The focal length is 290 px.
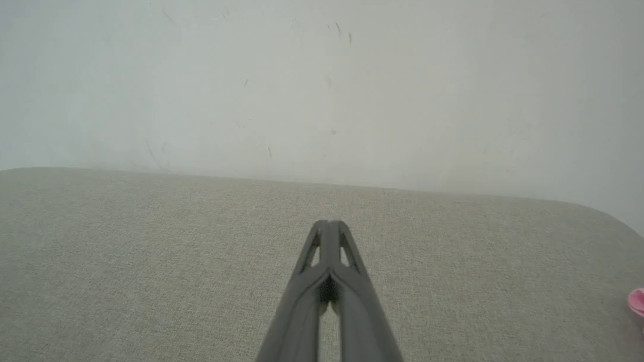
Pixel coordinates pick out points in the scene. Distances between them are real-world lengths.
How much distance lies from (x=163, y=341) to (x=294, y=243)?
13.6 centimetres

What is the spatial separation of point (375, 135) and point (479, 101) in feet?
0.572

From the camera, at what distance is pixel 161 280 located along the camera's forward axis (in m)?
0.255

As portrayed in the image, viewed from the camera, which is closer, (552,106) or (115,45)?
(552,106)

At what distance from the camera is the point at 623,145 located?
1.468 feet

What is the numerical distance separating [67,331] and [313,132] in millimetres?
421

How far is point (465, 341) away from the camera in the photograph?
206mm

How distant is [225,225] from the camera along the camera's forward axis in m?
0.327

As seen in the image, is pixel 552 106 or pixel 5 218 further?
pixel 552 106

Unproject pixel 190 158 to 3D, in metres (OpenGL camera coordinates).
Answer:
(-0.274, 0.046, -0.614)

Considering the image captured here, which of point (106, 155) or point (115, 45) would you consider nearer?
point (115, 45)

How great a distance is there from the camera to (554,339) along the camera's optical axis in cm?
20.6

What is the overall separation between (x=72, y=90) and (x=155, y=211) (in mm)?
428

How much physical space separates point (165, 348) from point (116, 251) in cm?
13.6

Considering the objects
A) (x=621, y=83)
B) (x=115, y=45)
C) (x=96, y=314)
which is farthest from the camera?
(x=115, y=45)

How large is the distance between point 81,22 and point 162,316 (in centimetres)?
56.1

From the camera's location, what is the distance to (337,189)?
1.375 feet

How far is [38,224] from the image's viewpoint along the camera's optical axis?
1.098ft

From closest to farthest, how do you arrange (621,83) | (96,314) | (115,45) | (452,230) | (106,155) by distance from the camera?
(96,314), (452,230), (621,83), (115,45), (106,155)

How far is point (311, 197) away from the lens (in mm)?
395

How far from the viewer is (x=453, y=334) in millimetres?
211

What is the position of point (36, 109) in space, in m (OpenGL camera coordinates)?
(-0.614, 0.154, -0.621)

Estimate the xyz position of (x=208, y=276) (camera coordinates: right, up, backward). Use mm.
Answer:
(-101, -85, -258)
